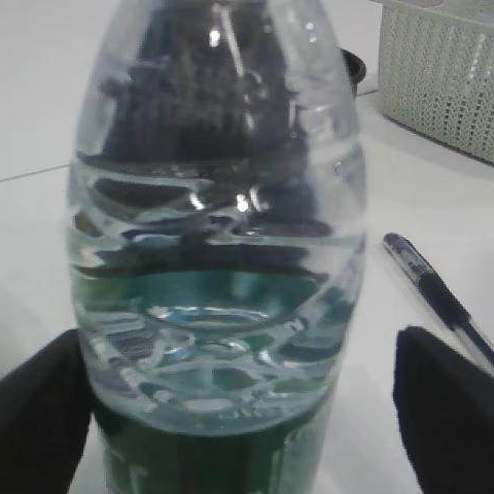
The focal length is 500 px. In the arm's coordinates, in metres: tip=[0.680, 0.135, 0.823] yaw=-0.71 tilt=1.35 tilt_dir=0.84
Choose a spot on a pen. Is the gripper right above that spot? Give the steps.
Pen: at (414, 265)
Going straight down, the gripper lands: below the image
Error right in the image ≈ 0.093 m
Error up in the image ≈ 0.126 m
Image right, in the arm's axes = (cos(yaw), sin(yaw)) = (cos(-0.71), sin(-0.71)) = (0.758, -0.652)
Image up, in the arm's axes = (-sin(yaw), cos(yaw)) = (0.652, 0.758)
Move = error right * image right + error up * image up = 0.093 * (0.758, -0.652) + 0.126 * (0.652, 0.758) = (0.153, 0.035) m
Goal = tip + move = (0.680, 0.135) + (0.153, 0.035) = (0.833, 0.170) m
Distance to move = sqrt(0.153^2 + 0.035^2) = 0.157 m
Lined up (within 0.02 m)? 0.157 >= 0.02, so no
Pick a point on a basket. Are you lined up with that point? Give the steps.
Basket: at (471, 69)
Going straight down, the gripper lands: below the image
Error right in the image ≈ 0.157 m
Error up in the image ≈ 0.270 m
Image right, in the arm's axes = (cos(yaw), sin(yaw)) = (cos(-0.71), sin(-0.71)) = (0.758, -0.652)
Image up, in the arm's axes = (-sin(yaw), cos(yaw)) = (0.652, 0.758)
Move = error right * image right + error up * image up = 0.157 * (0.758, -0.652) + 0.270 * (0.652, 0.758) = (0.295, 0.102) m
Goal = tip + move = (0.680, 0.135) + (0.295, 0.102) = (0.975, 0.237) m
Distance to move = sqrt(0.295^2 + 0.102^2) = 0.312 m
Lined up (within 0.02 m)? 0.312 >= 0.02, so no
